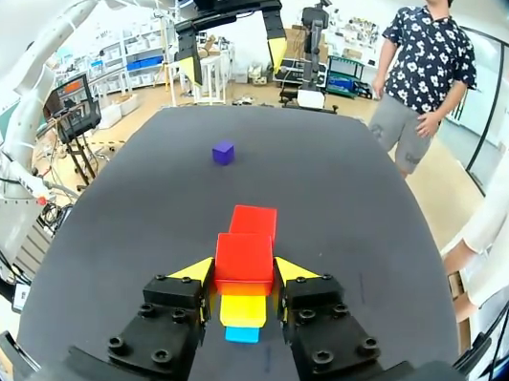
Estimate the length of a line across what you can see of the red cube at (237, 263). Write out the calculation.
Real span ≈ 2.9 cm
Endpoints: (215, 263), (272, 265)
Span in the image = √((272 - 215)² + (265 - 263)²) = 57 px
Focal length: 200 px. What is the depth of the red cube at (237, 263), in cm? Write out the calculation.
Depth = focal length · real span / span in the image = 200 · 2.9 / 57 = 10.2 cm
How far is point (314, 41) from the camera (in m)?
1.730
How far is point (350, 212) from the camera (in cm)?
29.5
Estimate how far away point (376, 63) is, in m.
2.922
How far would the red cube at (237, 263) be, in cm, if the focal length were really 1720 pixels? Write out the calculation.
Depth = focal length · real span / span in the image = 1720 · 2.9 / 57 = 87.5 cm
